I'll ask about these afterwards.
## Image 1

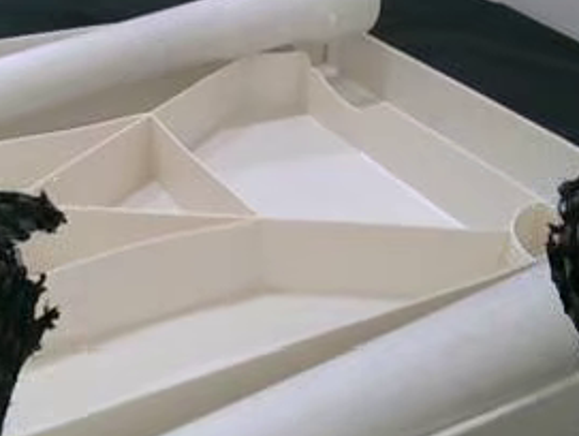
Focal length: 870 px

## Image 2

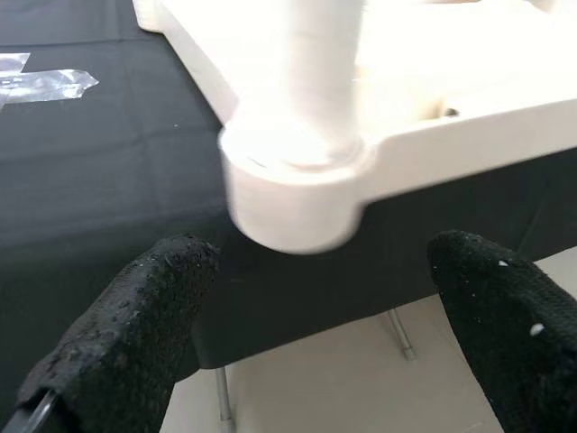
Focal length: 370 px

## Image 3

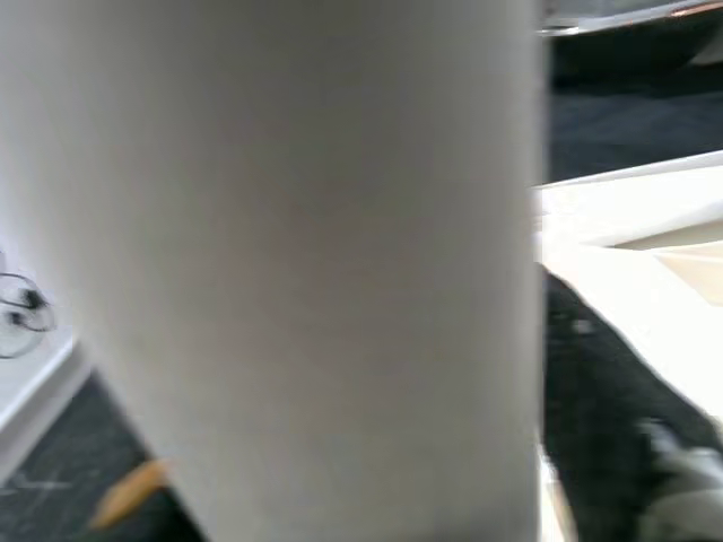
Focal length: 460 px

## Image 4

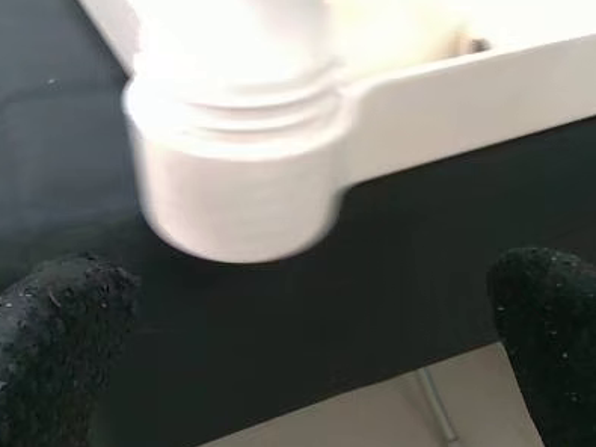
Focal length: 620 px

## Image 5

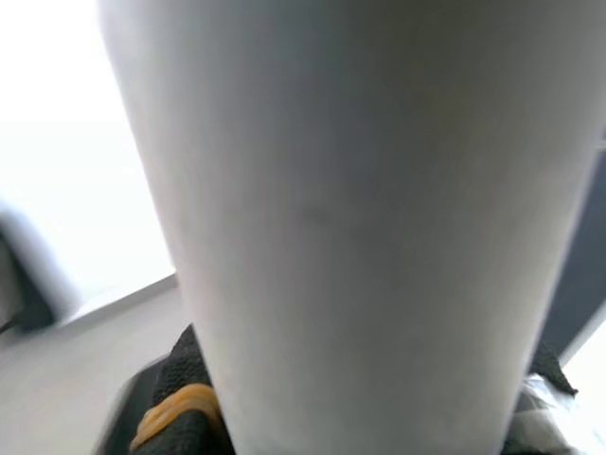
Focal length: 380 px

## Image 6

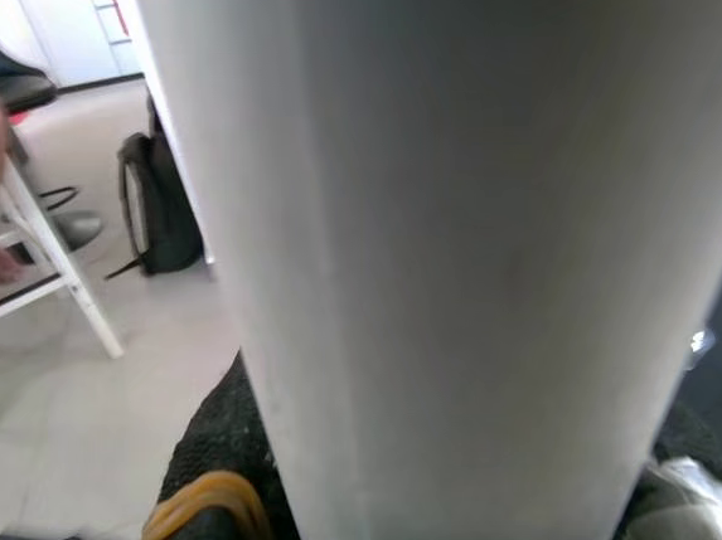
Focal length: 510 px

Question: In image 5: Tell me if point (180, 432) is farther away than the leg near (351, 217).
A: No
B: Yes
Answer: B

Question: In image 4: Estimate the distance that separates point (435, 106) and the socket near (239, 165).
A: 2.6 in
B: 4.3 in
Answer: A

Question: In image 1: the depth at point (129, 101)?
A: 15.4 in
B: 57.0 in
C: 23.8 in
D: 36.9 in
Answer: A

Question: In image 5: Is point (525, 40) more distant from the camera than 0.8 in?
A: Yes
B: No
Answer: A

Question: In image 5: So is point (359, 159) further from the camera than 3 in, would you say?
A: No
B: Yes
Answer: A

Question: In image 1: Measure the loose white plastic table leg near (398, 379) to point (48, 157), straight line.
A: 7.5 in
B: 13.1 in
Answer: A

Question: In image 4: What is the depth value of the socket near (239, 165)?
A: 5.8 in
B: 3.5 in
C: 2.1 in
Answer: A

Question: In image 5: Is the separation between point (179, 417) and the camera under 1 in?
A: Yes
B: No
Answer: B

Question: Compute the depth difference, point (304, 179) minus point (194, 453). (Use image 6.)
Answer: -0.9 in

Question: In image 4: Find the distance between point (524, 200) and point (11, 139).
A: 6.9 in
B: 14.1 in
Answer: A

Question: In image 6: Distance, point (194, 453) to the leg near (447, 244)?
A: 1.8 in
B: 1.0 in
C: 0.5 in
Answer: A

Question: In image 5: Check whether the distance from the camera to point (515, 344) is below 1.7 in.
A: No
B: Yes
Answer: A

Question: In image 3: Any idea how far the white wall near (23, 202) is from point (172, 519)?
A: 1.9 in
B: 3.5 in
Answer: A

